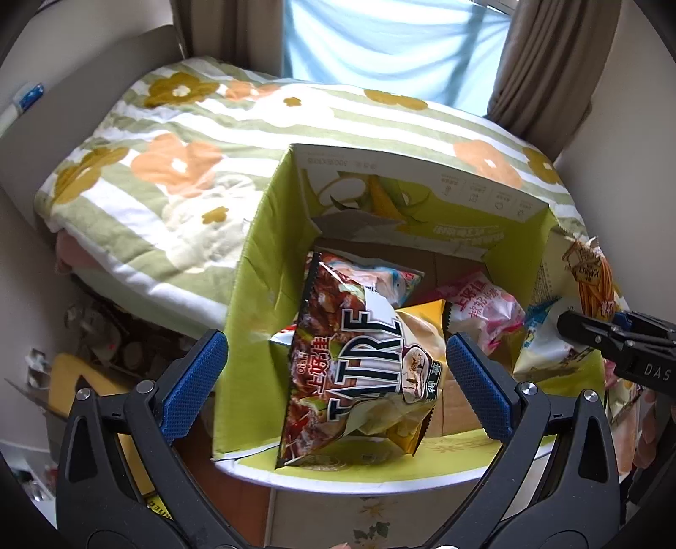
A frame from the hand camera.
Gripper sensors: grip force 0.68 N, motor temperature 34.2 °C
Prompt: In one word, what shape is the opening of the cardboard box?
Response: Rectangular

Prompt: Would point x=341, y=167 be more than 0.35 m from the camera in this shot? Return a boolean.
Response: false

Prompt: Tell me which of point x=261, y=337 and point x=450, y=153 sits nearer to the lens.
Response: point x=261, y=337

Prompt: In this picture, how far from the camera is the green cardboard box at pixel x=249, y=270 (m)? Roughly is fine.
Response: 0.14

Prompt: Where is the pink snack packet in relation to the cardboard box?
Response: The pink snack packet is in the cardboard box.

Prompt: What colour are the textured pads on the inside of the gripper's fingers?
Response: Blue

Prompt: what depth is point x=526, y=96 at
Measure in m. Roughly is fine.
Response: 0.80

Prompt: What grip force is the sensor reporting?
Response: 0.68 N

